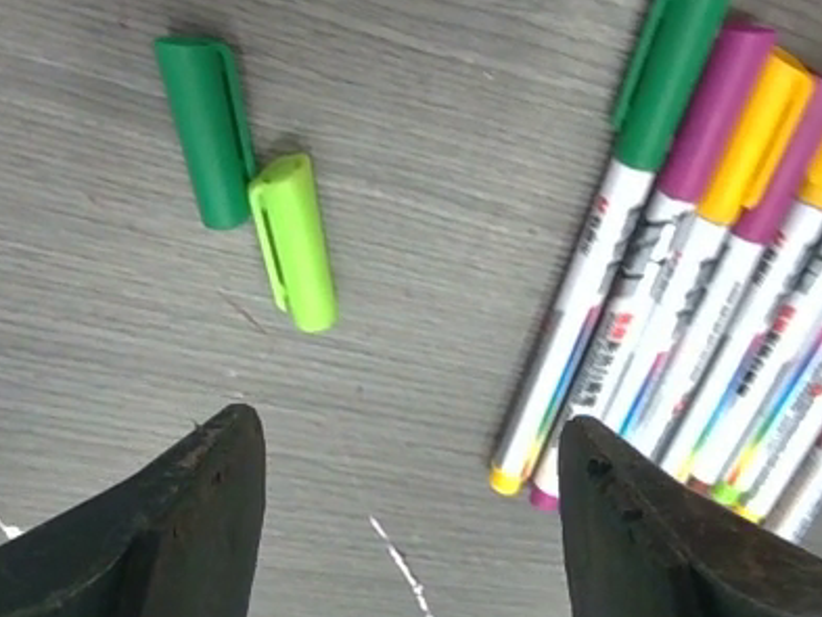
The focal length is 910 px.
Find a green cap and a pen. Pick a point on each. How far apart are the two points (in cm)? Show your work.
Green cap: at (197, 61), depth: about 17.9 cm
Pen: at (685, 19), depth: about 19.3 cm
Gap in the image plane: about 10.1 cm
Depth gap = 19.3 - 17.9 = 1.4 cm
Distance = sqrt(gap in the image plane^2 + depth gap^2) = sqrt(10.1^2 + 1.4^2) = 10.2 cm
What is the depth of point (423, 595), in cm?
28.6
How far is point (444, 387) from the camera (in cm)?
24.5
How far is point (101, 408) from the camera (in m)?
0.229
